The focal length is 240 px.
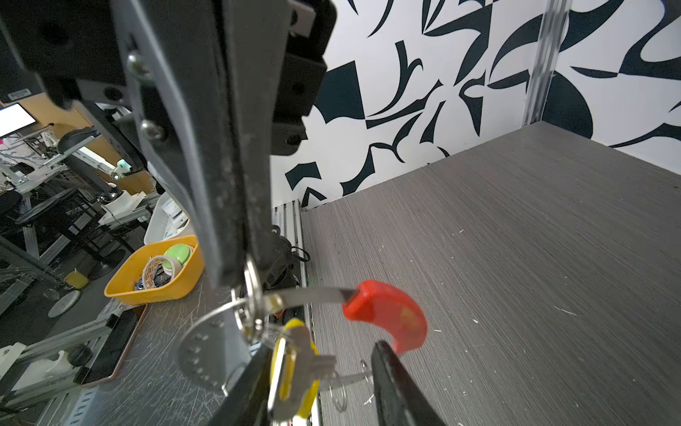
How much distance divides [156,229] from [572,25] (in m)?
1.21

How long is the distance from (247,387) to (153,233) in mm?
850

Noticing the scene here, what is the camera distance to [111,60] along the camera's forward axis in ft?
0.27

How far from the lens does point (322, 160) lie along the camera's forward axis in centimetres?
70.2

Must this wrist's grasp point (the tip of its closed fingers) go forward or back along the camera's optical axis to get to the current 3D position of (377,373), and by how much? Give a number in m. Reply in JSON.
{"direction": "back", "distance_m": 0.017}

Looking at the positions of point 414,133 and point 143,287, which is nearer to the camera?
point 143,287

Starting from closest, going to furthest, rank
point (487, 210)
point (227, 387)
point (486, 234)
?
point (227, 387) < point (486, 234) < point (487, 210)

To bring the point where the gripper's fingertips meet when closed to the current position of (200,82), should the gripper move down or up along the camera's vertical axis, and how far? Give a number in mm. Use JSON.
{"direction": "up", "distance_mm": 79}

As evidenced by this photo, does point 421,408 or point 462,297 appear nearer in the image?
point 421,408

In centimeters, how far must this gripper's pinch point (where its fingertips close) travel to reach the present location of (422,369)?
32.8

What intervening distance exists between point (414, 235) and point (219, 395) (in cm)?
45.7

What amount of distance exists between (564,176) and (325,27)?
64.4cm

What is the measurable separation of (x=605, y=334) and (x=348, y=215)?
1.519 ft

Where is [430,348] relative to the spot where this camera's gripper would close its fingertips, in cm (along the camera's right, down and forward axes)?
(16.0, 13.8, 26.4)

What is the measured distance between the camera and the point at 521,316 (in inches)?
13.84

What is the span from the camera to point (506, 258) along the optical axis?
418 mm

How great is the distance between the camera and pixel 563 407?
27.7 centimetres

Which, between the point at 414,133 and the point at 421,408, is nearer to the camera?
the point at 421,408

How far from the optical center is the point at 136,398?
1.456 ft

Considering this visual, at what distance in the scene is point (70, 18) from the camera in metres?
0.07

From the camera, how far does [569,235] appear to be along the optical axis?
413 millimetres

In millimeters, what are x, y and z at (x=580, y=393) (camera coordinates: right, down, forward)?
(302, 195, 281)

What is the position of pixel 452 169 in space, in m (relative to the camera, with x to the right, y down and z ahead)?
(0.336, -0.112, 0.629)

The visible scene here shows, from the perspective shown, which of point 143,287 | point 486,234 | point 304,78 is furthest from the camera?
point 143,287

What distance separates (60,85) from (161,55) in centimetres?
6.6

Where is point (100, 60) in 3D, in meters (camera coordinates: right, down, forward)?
(-0.075, -0.049, 0.080)

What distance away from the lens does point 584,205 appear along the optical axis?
444 millimetres
